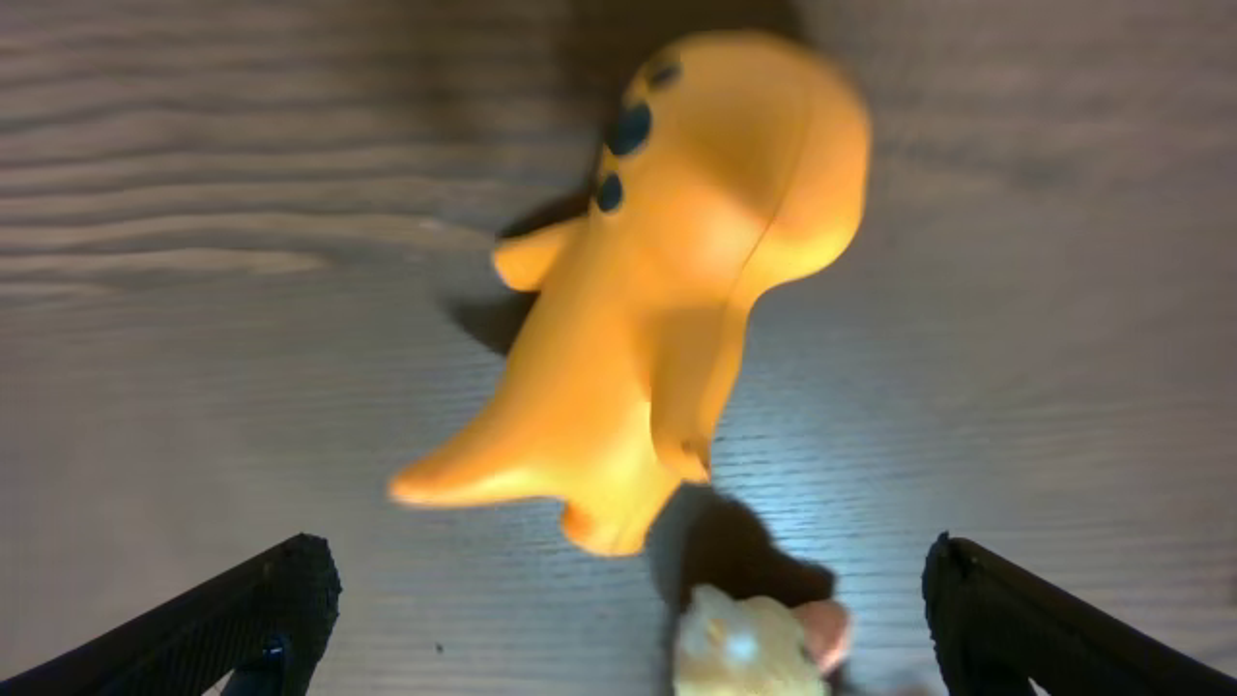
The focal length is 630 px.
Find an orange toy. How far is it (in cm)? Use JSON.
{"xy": [731, 176], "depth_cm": 13.8}
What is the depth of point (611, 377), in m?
0.15
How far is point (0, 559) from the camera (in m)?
0.24
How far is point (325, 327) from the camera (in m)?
0.21
